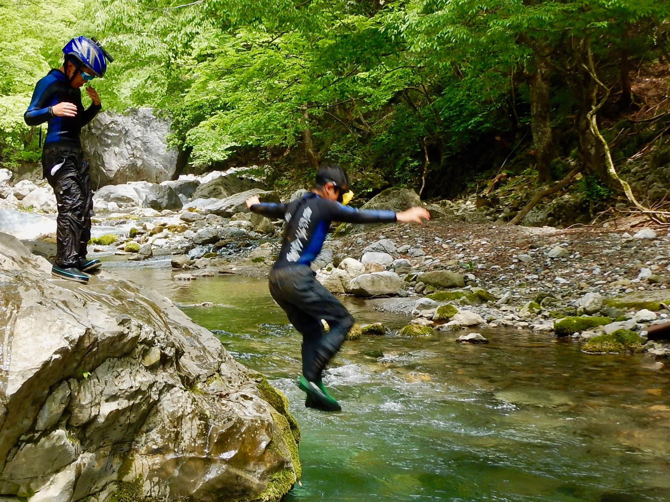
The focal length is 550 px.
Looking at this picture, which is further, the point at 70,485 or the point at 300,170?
the point at 300,170

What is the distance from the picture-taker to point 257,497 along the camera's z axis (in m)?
3.41

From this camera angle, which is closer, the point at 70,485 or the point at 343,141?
the point at 70,485

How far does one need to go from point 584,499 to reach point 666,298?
5569 millimetres

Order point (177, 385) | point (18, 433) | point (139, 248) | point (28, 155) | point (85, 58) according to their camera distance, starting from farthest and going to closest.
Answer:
point (28, 155)
point (139, 248)
point (85, 58)
point (177, 385)
point (18, 433)

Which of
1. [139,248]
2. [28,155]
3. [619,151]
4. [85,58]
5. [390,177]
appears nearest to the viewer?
[85,58]

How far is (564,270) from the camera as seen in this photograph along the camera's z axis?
1044 centimetres

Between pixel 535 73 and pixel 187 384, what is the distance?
15.8 m

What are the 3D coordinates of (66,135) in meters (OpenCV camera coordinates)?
(-2.17, -0.93, 4.40)

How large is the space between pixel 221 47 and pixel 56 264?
1627 centimetres

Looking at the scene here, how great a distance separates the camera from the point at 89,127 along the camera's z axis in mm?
33750

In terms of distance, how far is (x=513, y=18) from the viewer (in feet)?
31.5

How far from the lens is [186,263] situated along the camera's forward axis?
16281mm

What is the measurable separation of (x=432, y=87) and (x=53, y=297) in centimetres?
2119

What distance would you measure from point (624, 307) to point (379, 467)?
5.67 meters

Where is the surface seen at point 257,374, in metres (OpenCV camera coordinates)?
(-0.62, 1.00, 4.40)

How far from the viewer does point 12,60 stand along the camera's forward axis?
20156 millimetres

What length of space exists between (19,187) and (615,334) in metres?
33.5

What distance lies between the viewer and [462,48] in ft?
39.2

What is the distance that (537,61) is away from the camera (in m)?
15.3

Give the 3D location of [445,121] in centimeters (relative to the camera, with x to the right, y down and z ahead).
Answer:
(441, -518, 2180)

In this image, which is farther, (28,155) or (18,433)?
(28,155)

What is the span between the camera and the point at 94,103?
15.1 ft
